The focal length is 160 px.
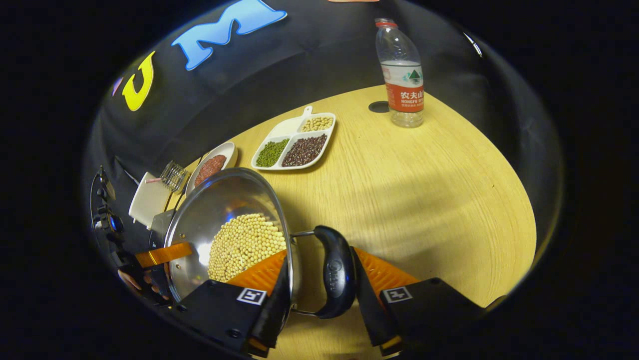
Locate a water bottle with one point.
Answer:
[404, 85]

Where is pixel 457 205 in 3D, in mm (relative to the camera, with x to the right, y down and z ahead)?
(155, 27, 131)

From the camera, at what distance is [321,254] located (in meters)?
0.164

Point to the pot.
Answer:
(224, 200)

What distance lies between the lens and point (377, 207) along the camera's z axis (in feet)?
0.573

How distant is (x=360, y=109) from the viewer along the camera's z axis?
0.320m

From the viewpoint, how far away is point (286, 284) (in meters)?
0.086

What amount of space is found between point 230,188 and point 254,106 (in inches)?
14.83

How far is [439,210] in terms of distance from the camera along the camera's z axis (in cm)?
13.9

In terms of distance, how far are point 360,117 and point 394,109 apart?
96 millimetres

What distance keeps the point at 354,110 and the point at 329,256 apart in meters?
0.342

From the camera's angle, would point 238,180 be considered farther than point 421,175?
Yes

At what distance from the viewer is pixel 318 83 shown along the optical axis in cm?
38.9

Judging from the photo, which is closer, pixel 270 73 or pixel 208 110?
pixel 270 73

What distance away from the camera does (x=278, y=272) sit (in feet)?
0.312

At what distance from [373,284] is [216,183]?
24.3 cm

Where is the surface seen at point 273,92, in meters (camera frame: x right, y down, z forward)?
(-0.144, -0.317, 0.403)

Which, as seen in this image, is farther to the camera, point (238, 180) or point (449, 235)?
point (238, 180)

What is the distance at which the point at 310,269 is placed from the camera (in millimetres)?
156
